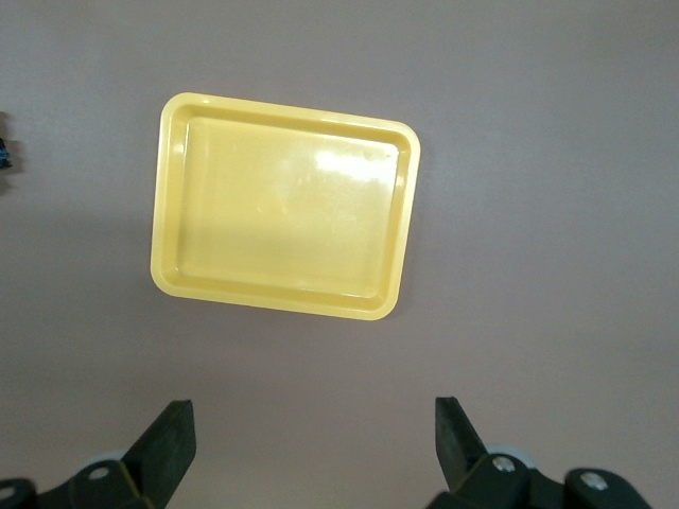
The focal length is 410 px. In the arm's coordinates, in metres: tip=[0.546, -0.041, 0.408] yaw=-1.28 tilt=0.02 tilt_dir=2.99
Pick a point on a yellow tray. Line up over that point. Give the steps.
Yellow tray: pixel (283, 202)
Going straight down, the gripper lands at: (333, 260)
Gap right in the image ≈ -0.067 m
Gap up in the image ≈ 0.081 m
Image right, in the arm's axes = (cos(yaw), sin(yaw)) = (cos(-1.28), sin(-1.28)) = (0.287, -0.958)
Image up, in the arm's axes = (-sin(yaw), cos(yaw)) = (0.958, 0.287)
Move = gap right * image right + gap up * image up = -0.067 * (0.287, -0.958) + 0.081 * (0.958, 0.287) = (0.058, 0.087) m
New position = tip + move = (0.546, -0.041) + (0.058, 0.087) = (0.604, 0.046) m
Length of the move = sqrt(0.058^2 + 0.087^2) = 0.105 m
Lined up already (within 0.02 m)? 0.105 >= 0.02, so no
